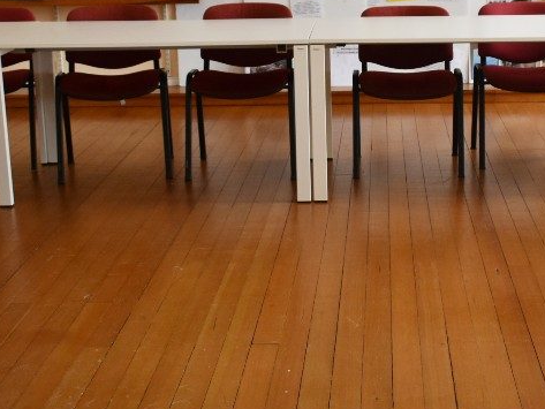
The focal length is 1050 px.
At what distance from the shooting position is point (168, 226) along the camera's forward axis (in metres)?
5.00

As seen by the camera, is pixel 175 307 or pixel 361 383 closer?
pixel 361 383

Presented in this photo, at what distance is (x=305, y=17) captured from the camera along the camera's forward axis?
249 inches

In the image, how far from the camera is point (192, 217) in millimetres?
5112

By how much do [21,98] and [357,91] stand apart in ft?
10.3

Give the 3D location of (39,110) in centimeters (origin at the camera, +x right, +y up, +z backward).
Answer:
(-132, 54, -612)

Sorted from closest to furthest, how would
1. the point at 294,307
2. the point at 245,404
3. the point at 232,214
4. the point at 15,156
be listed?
the point at 245,404 < the point at 294,307 < the point at 232,214 < the point at 15,156

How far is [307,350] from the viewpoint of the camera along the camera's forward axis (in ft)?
11.9

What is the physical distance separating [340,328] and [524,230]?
1.31m

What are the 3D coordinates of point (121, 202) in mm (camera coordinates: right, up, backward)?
(-753, 17, -5415)

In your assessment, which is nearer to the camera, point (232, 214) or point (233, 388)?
point (233, 388)

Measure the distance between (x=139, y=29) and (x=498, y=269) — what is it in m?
2.46

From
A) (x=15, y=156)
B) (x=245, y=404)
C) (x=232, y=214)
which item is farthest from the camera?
(x=15, y=156)

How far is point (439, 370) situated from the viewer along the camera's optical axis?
11.2 ft

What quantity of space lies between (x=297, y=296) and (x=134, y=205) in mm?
1523

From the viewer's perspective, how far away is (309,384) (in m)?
3.39

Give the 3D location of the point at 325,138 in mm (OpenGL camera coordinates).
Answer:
(262, 324, -5182)

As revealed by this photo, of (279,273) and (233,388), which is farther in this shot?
(279,273)

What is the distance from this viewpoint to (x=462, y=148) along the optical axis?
5.62 metres

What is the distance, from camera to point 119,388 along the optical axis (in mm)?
3445

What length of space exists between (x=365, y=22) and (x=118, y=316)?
7.90 feet

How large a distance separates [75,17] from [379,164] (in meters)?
2.00

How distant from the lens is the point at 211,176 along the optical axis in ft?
18.9
